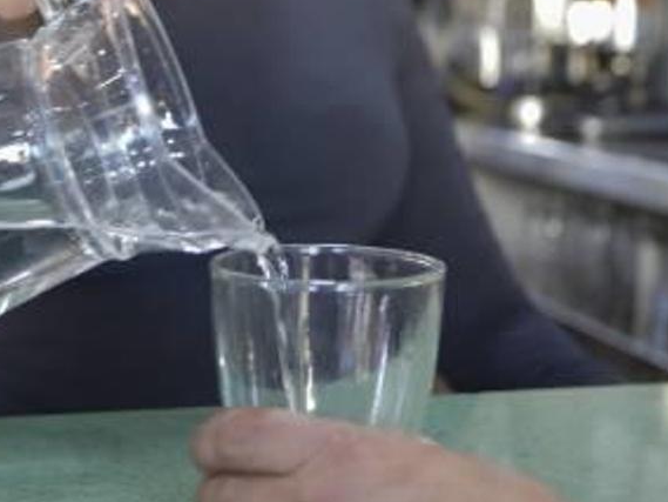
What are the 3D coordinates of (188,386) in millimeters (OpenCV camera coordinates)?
(-96, 89, 986)

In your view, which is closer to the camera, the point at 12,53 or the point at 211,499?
the point at 211,499

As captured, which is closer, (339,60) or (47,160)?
(47,160)

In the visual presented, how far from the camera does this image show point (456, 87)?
327 cm

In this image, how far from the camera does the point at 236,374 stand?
52cm

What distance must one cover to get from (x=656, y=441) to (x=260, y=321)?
25 cm

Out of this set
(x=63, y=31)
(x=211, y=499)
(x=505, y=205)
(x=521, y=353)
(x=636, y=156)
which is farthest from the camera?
(x=505, y=205)

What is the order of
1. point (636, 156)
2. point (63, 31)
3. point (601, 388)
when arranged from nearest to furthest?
point (63, 31)
point (601, 388)
point (636, 156)

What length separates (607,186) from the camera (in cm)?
230

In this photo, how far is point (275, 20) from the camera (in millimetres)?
1059

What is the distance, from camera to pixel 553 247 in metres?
2.82

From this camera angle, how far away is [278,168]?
1029mm

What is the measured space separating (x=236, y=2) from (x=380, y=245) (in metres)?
0.20

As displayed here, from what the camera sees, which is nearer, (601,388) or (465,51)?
(601,388)

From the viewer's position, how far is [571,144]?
255 centimetres

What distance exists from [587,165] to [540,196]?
48cm

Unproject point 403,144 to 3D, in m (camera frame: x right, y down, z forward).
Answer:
(0.05, -0.08, 1.07)

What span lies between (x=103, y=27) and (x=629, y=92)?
2617 mm

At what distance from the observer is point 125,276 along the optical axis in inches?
38.3

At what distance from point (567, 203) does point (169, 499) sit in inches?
86.8

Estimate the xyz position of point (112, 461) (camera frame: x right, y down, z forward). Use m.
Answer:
(-0.10, 0.09, 0.64)

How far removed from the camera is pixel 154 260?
38.4 inches

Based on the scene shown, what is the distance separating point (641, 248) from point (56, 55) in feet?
6.48
